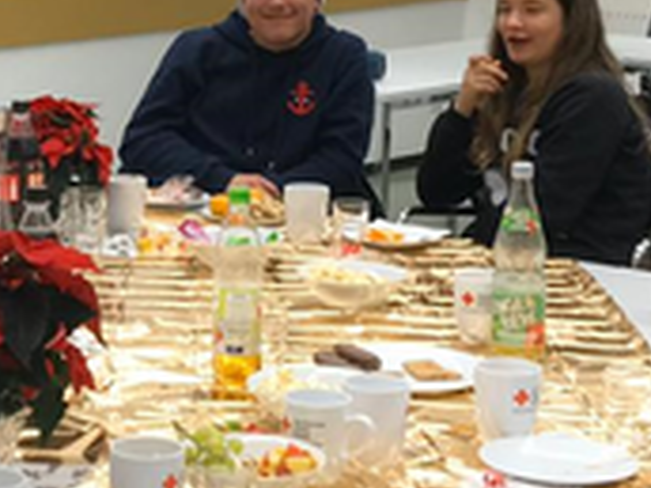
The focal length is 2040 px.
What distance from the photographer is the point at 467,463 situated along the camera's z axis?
2473mm

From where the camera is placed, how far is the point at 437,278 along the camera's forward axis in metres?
3.52

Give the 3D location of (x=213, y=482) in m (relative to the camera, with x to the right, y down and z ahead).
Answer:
(-0.12, 0.26, 2.19)

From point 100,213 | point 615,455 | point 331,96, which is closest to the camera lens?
point 615,455

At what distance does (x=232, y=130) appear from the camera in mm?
5052

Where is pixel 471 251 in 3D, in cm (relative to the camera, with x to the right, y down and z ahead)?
(26, 1, 375)

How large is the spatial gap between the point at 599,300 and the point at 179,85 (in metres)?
1.93

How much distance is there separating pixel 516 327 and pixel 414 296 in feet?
1.28

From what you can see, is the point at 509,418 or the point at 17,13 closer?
the point at 509,418

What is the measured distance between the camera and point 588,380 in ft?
9.42

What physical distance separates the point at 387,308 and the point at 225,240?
0.28 meters

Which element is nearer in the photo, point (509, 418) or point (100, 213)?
point (509, 418)

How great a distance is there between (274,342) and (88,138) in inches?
30.6

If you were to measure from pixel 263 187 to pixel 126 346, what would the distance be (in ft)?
4.59

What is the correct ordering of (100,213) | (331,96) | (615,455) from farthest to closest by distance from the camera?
(331,96), (100,213), (615,455)

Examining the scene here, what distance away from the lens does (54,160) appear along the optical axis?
3582 millimetres

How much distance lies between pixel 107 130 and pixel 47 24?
67 cm

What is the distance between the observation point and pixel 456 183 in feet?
15.6

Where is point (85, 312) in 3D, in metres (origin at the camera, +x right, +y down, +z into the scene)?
(-0.25, 0.07, 2.14)

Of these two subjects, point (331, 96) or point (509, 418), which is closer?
point (509, 418)

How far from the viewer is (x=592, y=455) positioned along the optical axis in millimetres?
2481

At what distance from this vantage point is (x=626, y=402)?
2.76 m

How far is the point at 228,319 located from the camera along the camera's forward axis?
8.94 ft
